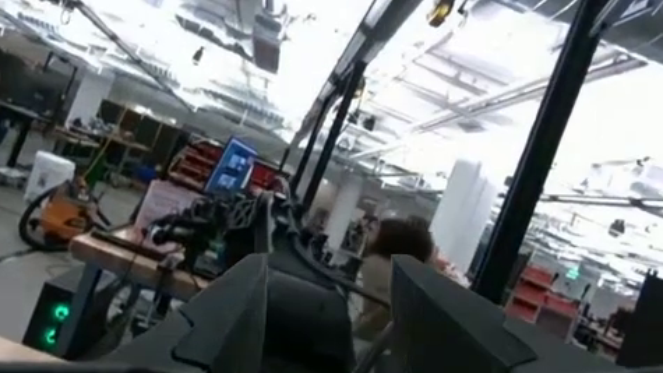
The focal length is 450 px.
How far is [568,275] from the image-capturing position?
16.737ft

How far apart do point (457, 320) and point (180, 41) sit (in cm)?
595.6

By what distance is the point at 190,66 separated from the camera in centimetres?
545.5

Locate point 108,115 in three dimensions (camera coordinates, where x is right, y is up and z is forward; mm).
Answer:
(-2761, 881, 5374)

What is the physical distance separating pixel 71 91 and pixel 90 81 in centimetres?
25.5

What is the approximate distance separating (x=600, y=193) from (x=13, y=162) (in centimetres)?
682.2

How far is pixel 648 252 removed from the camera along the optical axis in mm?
4961

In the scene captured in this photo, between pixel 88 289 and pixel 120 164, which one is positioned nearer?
pixel 88 289

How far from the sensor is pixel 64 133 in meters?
5.276

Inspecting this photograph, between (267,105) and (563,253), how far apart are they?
3.765 m

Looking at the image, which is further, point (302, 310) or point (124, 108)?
point (124, 108)

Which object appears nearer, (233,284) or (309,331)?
(233,284)

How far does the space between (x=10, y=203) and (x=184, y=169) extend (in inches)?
109.35

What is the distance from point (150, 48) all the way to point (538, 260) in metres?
5.153

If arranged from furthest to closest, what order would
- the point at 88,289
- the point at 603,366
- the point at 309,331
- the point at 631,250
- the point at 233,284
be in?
the point at 631,250, the point at 88,289, the point at 309,331, the point at 233,284, the point at 603,366

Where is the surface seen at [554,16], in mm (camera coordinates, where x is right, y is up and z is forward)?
(1125, 862, 2396)

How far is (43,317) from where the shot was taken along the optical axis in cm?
204.9

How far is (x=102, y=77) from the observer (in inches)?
212.24

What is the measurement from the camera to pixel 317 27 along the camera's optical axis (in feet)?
14.900

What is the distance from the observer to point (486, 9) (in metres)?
3.328

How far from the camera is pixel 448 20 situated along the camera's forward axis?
11.212 feet

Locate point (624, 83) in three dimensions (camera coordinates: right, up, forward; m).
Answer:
(2.121, 0.749, 3.464)

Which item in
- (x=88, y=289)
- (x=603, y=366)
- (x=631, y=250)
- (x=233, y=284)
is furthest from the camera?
(x=631, y=250)
